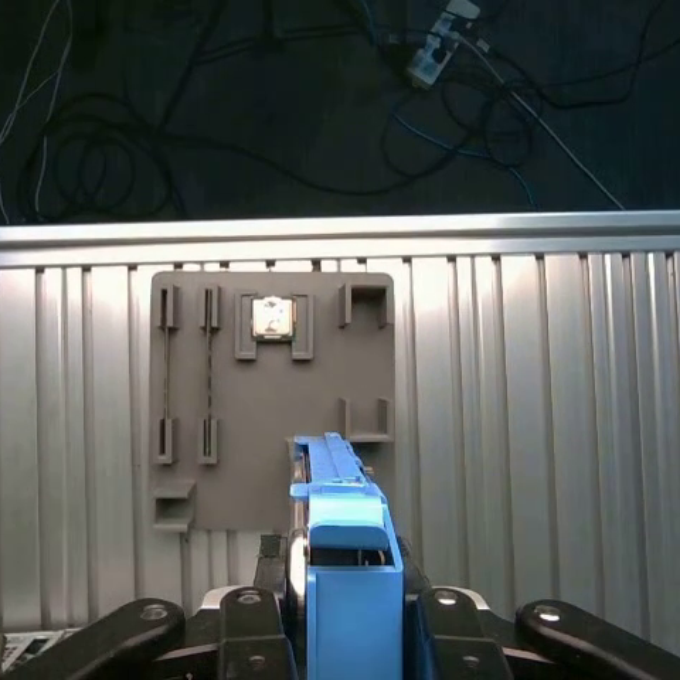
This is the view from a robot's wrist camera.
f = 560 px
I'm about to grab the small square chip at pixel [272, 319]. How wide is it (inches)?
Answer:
About 1.3 inches.
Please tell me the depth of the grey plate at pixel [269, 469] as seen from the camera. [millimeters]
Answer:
About 470 millimeters.
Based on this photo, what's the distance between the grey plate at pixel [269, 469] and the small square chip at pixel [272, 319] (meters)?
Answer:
About 0.125 meters.
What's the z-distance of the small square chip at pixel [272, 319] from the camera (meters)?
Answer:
About 0.464 meters.
